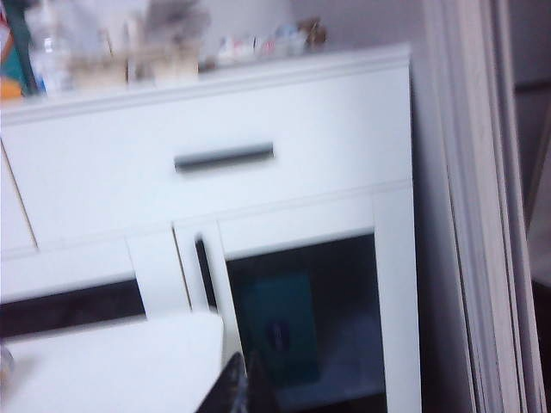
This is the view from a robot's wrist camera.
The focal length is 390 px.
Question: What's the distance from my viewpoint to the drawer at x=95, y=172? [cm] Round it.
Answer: The drawer at x=95, y=172 sits about 57 cm away.

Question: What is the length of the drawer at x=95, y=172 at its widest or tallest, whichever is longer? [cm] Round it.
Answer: Estimated 59 cm.

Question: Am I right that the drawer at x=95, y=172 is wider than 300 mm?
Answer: no

